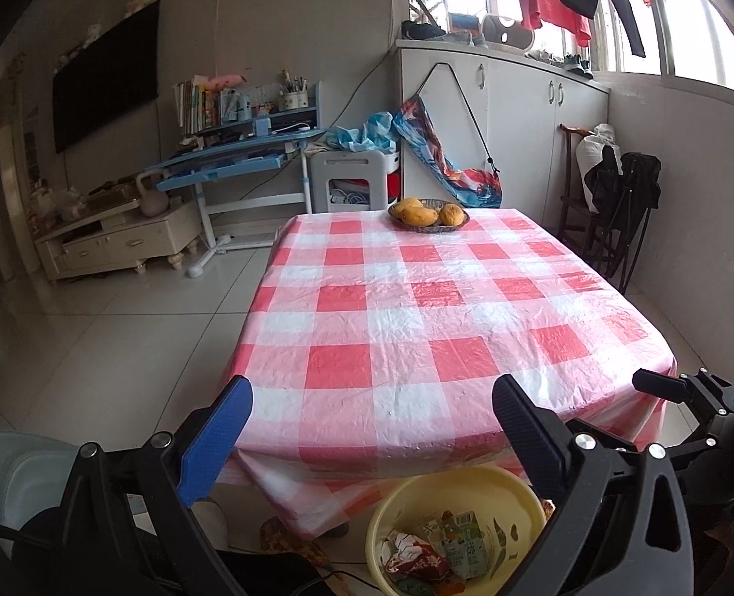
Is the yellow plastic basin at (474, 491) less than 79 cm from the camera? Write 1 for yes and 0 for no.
1
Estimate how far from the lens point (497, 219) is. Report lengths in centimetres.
55.0 cm
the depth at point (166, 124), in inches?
48.2 in
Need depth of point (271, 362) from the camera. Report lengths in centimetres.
25.8 cm
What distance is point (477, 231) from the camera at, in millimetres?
502 mm
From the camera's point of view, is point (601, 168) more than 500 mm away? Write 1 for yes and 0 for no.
1
